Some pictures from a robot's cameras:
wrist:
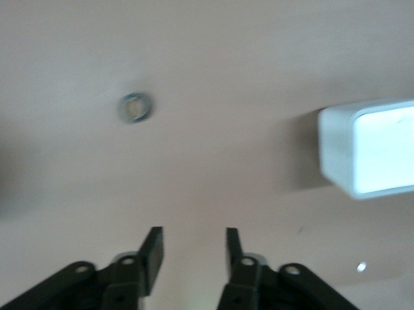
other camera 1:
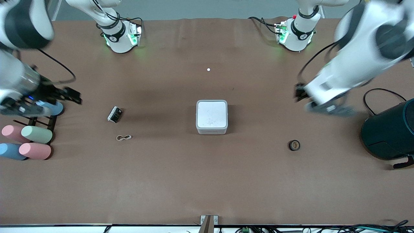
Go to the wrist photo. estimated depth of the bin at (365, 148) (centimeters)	38
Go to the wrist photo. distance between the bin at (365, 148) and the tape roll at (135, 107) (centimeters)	40
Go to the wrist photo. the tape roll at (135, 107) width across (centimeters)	6
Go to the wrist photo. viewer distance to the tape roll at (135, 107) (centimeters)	47
